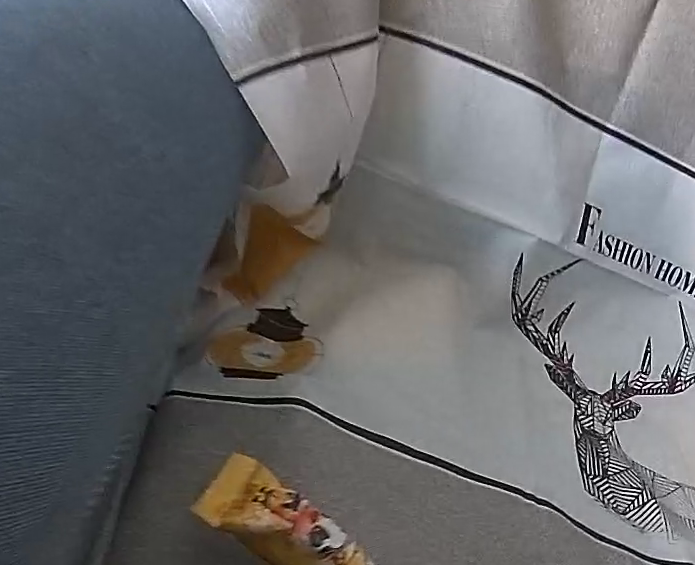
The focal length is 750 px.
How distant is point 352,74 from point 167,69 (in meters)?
0.14

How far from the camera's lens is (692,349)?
52.7cm

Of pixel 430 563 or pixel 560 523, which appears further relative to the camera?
pixel 560 523

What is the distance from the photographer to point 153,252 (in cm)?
24.4

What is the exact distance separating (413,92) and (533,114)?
0.08 m

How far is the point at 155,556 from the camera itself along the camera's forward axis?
0.915 feet

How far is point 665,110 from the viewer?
0.48 metres

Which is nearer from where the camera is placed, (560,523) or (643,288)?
(560,523)

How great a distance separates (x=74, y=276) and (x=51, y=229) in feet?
0.05

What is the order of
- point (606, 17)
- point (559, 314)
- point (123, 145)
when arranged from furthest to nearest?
1. point (559, 314)
2. point (606, 17)
3. point (123, 145)

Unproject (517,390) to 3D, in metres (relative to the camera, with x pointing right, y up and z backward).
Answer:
(0.110, -0.068, -0.469)

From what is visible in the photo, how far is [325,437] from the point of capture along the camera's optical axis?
362 millimetres

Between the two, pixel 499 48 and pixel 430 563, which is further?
pixel 499 48

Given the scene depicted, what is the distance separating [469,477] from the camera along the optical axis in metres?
0.38

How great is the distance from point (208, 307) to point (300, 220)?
0.07 m

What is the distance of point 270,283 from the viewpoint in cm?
45.9

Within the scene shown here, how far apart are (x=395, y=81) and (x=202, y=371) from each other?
212 mm

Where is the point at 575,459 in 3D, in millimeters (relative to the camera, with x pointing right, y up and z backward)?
(143, -107, -439)

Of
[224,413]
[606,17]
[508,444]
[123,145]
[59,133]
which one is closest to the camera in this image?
[59,133]

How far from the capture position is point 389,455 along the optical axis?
0.37 meters

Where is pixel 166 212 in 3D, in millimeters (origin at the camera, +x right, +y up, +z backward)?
(-64, 26, -259)

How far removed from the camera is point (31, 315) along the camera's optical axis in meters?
0.17

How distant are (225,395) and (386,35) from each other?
0.784 ft
